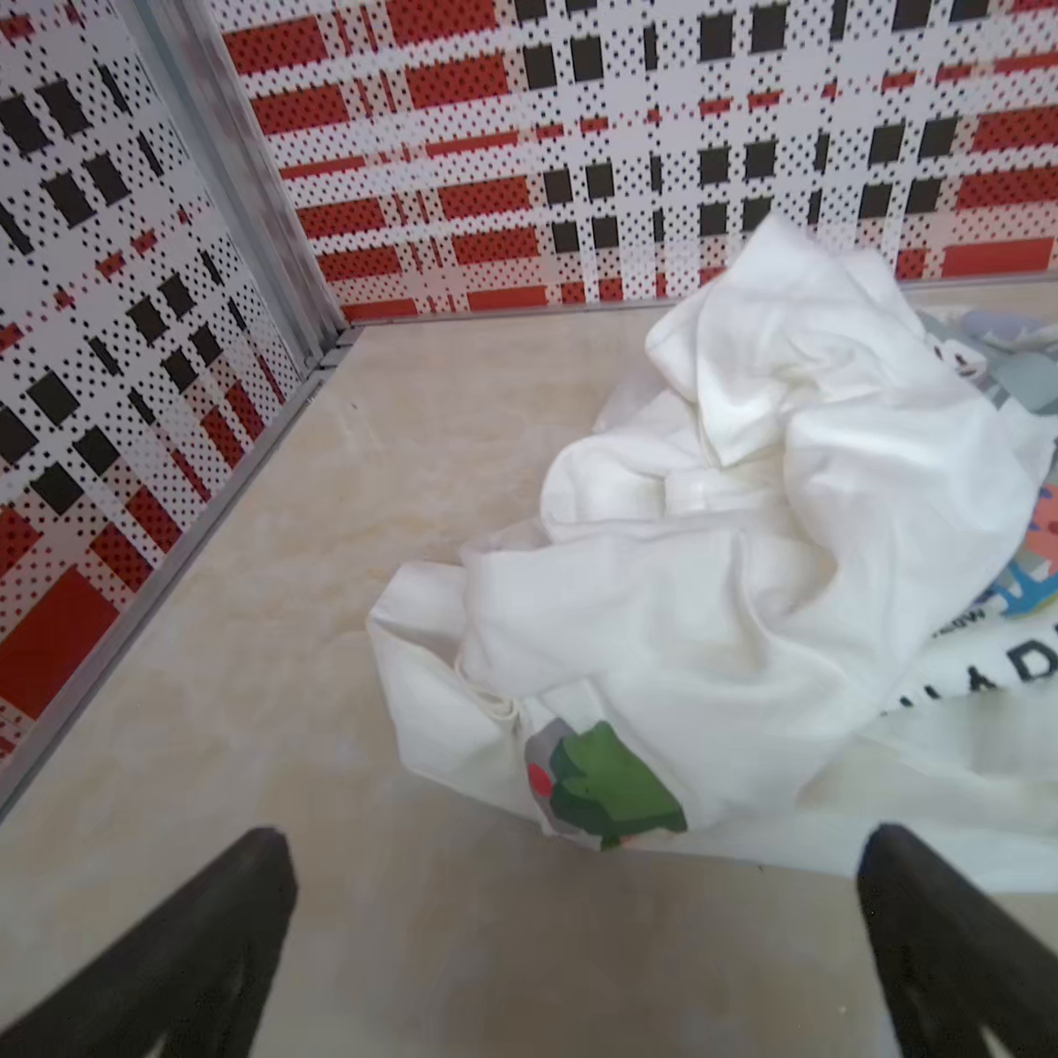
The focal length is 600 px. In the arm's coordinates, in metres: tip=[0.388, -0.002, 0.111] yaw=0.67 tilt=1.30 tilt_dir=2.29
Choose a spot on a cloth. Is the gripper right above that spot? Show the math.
Cloth: pixel (829, 611)
Where the gripper would land: (627, 1017)
Error right in the picture ≈ 0.059 m
Error up in the picture ≈ 0.057 m
Picture right, in the arm's axes = (cos(yaw), sin(yaw)) = (cos(0.67), sin(0.67)) = (0.784, 0.621)
Picture up, in the arm's axes = (-sin(yaw), cos(yaw)) = (-0.621, 0.784)
Move = error right · picture right + error up · picture up = 0.059 · (0.784, 0.621) + 0.057 · (-0.621, 0.784) = (0.011, 0.081) m
Target = tip + move = (0.388, -0.002) + (0.011, 0.081) = (0.399, 0.079) m
Distance to move = √(0.011² + 0.081²) = 0.082 m
Lined up (within 0.02 m)? 0.082 ≥ 0.02, so no
